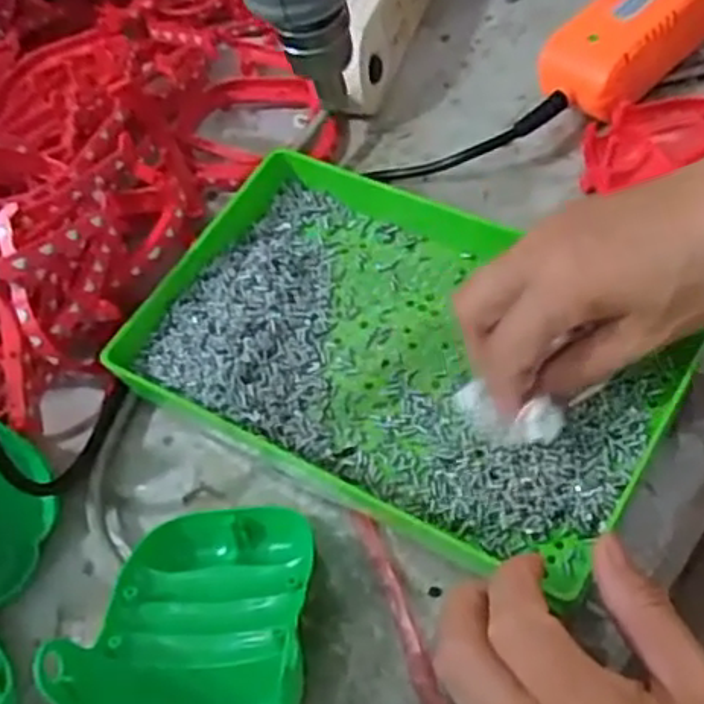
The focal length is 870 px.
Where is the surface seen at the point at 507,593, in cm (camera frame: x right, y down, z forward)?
(5.1, 7.9, 27.7)

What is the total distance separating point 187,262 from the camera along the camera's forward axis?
436 mm

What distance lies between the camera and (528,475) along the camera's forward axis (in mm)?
351

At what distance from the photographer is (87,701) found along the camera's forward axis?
316mm

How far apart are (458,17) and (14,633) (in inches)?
17.32

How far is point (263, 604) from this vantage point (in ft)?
1.118

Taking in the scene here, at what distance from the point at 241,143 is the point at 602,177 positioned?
8.70 inches

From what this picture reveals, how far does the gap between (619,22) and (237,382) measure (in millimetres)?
274

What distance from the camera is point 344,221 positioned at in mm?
458

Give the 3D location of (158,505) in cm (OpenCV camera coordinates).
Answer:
(-8.8, 7.1, 40.8)

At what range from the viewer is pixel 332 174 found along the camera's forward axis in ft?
1.476

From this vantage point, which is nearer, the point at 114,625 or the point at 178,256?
the point at 114,625

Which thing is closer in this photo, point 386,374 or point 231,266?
point 386,374

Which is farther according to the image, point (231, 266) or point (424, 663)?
point (231, 266)

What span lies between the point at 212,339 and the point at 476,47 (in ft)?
0.853

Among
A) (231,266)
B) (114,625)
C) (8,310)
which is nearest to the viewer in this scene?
(114,625)

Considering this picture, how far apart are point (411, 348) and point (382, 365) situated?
0.016m

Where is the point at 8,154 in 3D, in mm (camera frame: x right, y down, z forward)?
(-167, -96, 445)

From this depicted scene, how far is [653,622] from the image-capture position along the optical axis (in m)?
0.287

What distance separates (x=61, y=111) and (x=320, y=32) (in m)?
0.256

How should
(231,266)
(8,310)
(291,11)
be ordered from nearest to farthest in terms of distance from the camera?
(291,11) → (8,310) → (231,266)

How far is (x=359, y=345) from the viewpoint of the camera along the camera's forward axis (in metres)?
0.413

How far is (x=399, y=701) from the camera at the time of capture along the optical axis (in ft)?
1.106
